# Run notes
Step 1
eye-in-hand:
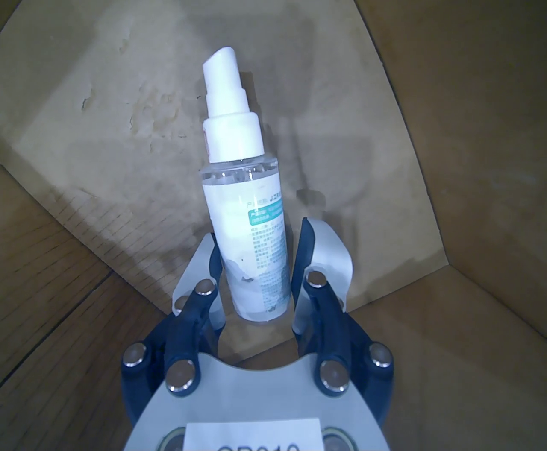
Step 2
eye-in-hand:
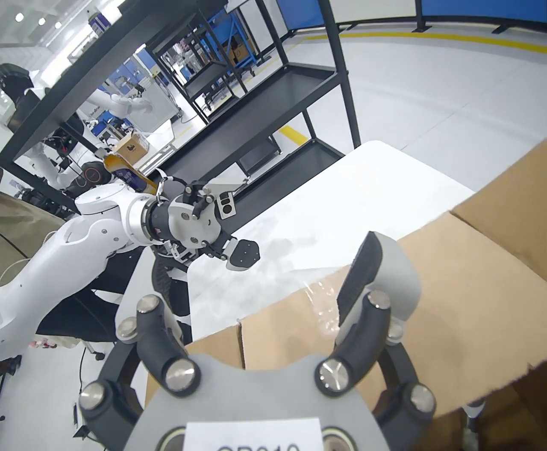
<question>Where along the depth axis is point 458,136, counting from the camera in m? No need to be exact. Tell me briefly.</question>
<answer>Approximately 1.01 metres.</answer>
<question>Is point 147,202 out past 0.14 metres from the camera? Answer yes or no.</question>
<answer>yes</answer>
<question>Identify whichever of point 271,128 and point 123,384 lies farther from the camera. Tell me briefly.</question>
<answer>Point 271,128 sits farther back.</answer>
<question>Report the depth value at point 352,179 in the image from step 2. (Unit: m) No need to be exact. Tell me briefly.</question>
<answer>About 0.45 metres from the camera.</answer>
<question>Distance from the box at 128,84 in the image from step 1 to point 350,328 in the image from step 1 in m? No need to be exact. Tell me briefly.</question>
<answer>approx 0.16 metres</answer>
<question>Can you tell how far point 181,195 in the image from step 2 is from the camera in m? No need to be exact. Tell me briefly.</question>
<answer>0.27 metres or so.</answer>
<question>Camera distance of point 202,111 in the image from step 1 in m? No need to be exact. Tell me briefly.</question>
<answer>That's 0.11 metres.</answer>
